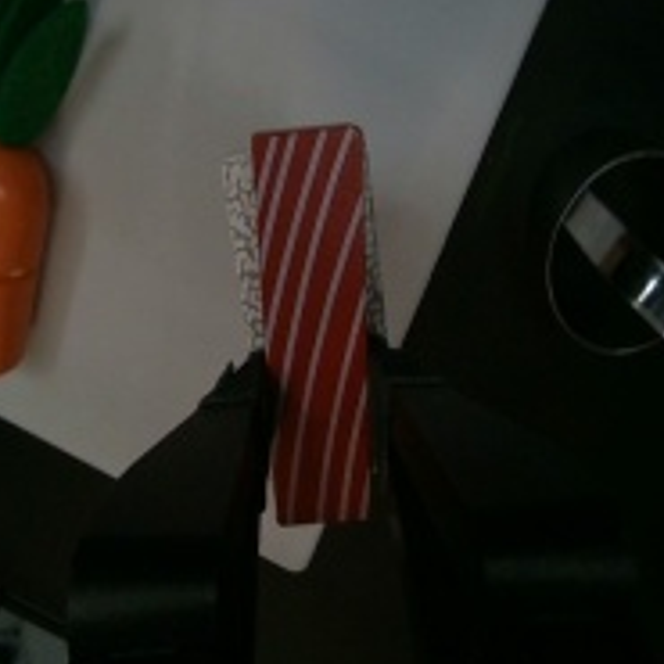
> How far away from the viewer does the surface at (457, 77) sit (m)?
0.180 m
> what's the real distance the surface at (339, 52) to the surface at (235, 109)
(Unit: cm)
3.9 cm
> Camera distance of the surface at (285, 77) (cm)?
18.7 cm
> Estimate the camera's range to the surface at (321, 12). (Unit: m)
0.179 m
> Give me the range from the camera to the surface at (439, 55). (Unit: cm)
17.9 cm
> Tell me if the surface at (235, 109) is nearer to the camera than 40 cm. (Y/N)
Y
